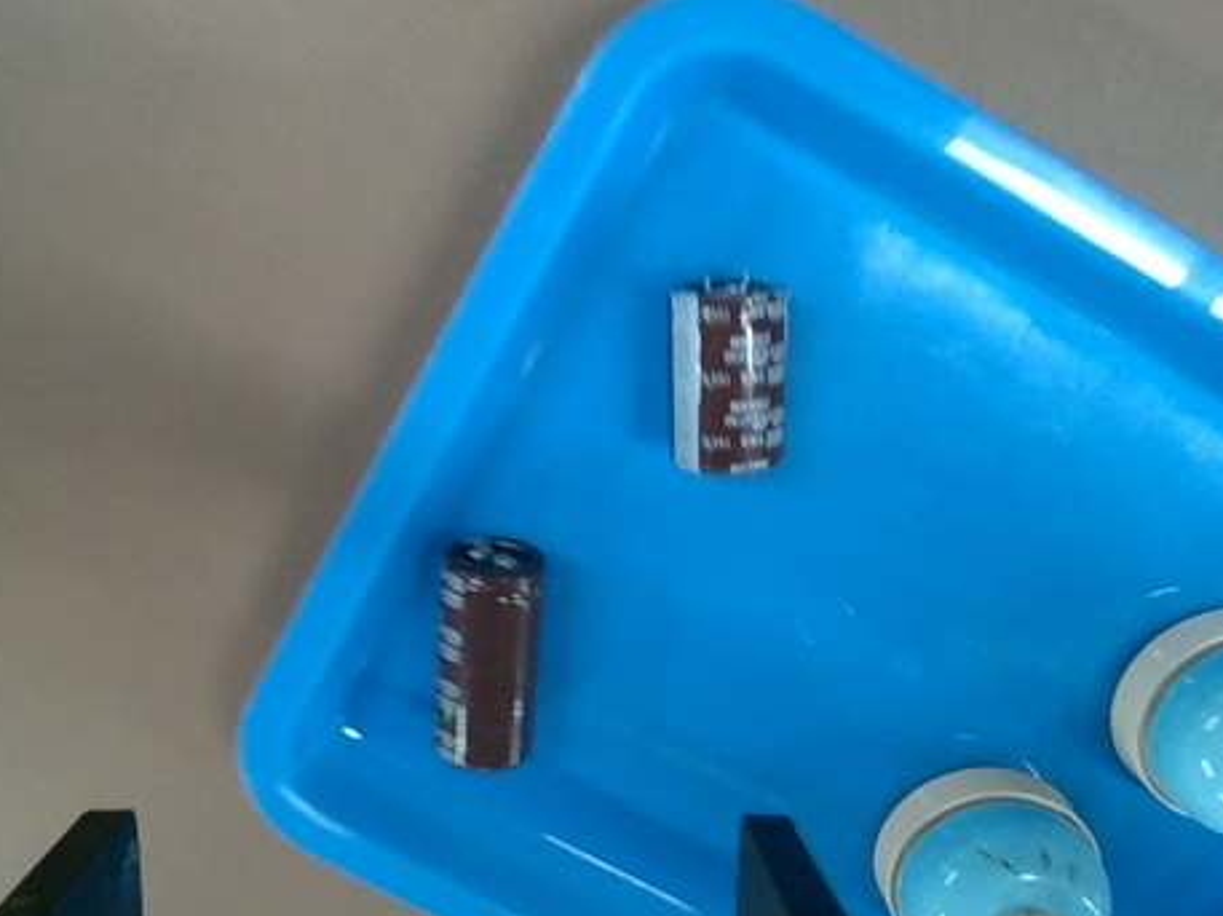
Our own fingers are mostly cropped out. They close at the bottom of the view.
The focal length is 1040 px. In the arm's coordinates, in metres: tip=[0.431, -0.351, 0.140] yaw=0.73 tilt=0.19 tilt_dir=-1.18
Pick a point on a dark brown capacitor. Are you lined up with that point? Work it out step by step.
Dark brown capacitor: pixel (491, 577)
Spot straight below the gripper: (491, 598)
Error right in the image ≈ 0.000 m
Error up in the image ≈ 0.006 m
Image right, in the arm's axes = (cos(yaw), sin(yaw)) = (cos(0.73), sin(0.73)) = (0.745, 0.667)
Image up, in the arm's axes = (-sin(yaw), cos(yaw)) = (-0.667, 0.745)
Move = error right * image right + error up * image up = 0.000 * (0.745, 0.667) + 0.006 * (-0.667, 0.745) = (-0.004, 0.004) m
Goal = tip + move = (0.431, -0.351) + (-0.004, 0.004) = (0.427, -0.347) m
Length of the move = sqrt((-0.004)^2 + 0.004^2) = 0.006 m
Lined up (within 0.02 m)? 0.006 < 0.02, so yes
